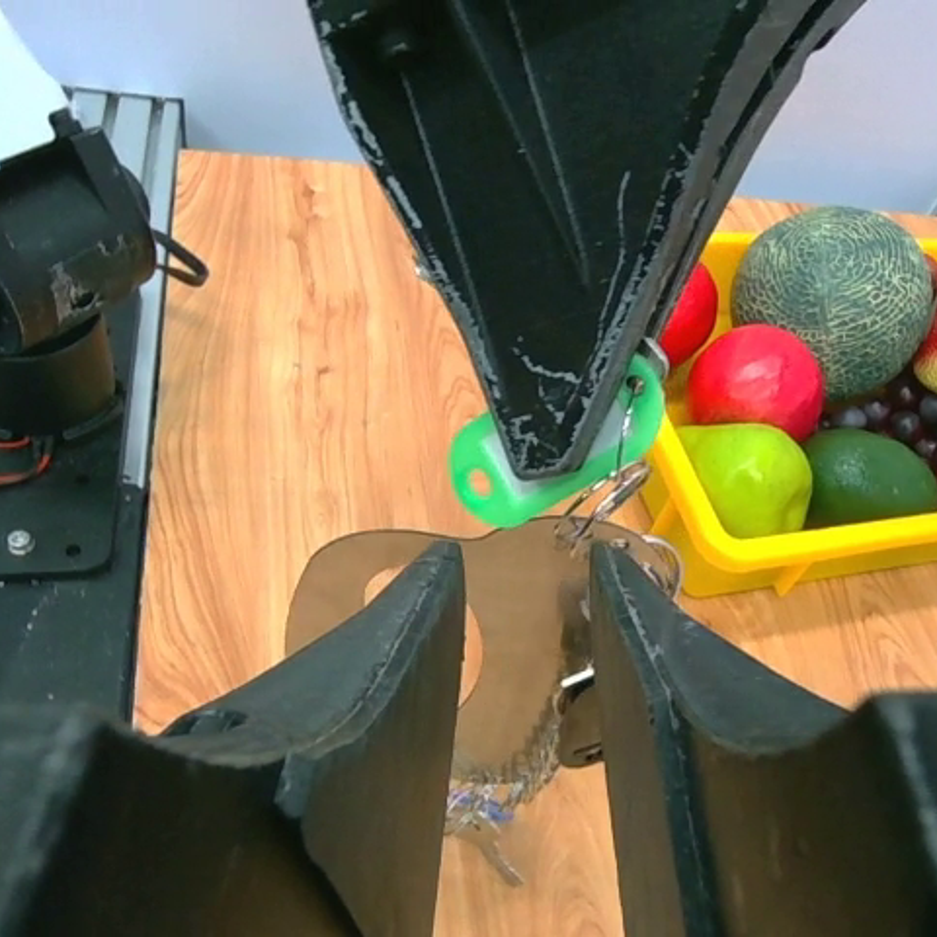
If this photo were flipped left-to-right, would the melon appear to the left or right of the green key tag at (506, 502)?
Left
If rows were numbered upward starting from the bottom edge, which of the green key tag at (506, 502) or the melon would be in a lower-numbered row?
The green key tag
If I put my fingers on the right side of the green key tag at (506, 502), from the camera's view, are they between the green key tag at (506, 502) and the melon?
Yes
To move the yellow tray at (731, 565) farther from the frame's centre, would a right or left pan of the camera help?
Left
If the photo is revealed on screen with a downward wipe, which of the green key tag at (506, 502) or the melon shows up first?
The melon
